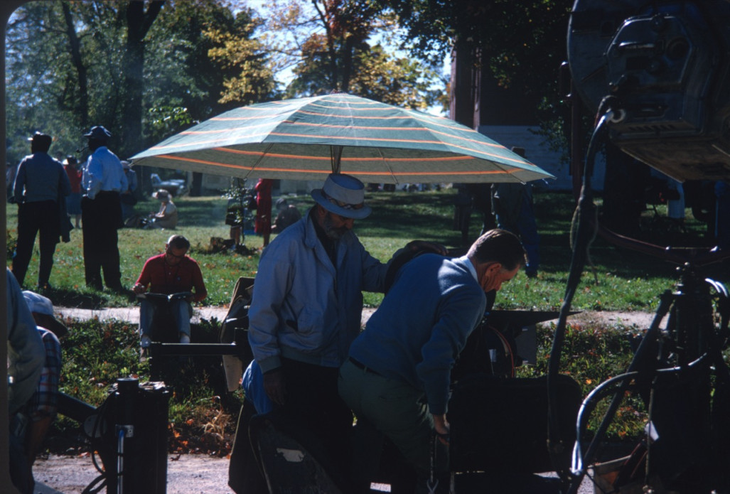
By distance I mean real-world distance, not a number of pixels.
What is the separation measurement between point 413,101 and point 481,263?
3071 cm

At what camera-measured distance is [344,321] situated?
4348 mm

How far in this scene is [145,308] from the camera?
24.6 ft

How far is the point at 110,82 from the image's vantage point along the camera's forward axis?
3150 cm

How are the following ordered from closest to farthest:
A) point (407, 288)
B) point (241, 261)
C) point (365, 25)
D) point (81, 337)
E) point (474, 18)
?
point (407, 288), point (81, 337), point (241, 261), point (474, 18), point (365, 25)

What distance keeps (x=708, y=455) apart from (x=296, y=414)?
210 centimetres

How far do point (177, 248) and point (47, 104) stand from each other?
32483mm

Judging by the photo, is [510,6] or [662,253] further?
[510,6]

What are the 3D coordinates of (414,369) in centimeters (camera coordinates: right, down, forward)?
(23, 58, 373)

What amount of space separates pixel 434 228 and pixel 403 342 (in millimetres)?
18714

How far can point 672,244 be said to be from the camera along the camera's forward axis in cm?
1689

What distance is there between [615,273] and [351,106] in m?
9.04

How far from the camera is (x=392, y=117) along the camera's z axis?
4637 mm

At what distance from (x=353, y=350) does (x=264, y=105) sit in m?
2.10

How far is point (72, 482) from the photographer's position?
209 inches

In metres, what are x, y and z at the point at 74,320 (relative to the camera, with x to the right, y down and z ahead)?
(-3.01, 0.77, 8.22)

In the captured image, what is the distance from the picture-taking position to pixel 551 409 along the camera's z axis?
284cm

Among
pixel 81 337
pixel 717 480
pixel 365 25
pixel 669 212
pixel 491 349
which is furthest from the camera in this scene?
pixel 365 25

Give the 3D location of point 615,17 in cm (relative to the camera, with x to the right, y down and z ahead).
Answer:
(88, -80, 277)

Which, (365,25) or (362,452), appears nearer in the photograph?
(362,452)

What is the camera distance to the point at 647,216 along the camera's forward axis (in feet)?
72.2

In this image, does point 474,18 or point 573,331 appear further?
point 474,18

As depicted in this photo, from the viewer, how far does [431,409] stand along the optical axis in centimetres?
363
